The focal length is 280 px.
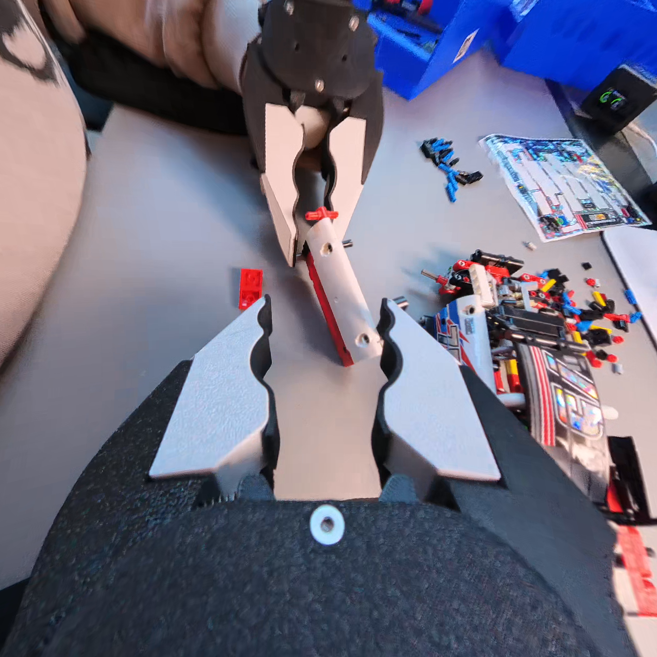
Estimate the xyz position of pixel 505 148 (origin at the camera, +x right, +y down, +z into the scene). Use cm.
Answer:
(22.6, -22.8, 35.9)

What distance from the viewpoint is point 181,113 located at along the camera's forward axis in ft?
0.872

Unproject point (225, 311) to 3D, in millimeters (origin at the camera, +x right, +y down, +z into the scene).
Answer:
(-78, -13, 214)

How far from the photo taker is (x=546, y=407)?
15.4 cm

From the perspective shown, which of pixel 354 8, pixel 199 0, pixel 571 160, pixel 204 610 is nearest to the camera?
pixel 204 610

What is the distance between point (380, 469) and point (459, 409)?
0.445 ft

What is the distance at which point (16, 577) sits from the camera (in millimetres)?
141

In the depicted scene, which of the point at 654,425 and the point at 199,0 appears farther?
the point at 654,425

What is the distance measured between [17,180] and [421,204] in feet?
1.041

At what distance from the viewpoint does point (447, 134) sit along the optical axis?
0.359m

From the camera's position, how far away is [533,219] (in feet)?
1.071

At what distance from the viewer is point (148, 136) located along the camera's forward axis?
0.262 metres

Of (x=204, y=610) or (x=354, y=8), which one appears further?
(x=354, y=8)

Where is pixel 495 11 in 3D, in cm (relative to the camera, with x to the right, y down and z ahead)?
(23.6, -44.6, 39.5)

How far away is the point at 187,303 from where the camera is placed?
210 mm

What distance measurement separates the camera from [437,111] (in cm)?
37.4

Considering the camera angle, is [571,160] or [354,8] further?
[571,160]

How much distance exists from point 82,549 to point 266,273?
201mm

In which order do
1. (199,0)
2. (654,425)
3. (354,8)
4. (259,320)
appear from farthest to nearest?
(654,425) > (199,0) > (354,8) > (259,320)

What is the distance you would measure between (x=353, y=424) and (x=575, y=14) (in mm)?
637

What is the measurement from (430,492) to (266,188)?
197mm

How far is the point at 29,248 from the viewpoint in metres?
0.177

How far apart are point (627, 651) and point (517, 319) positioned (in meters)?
0.190
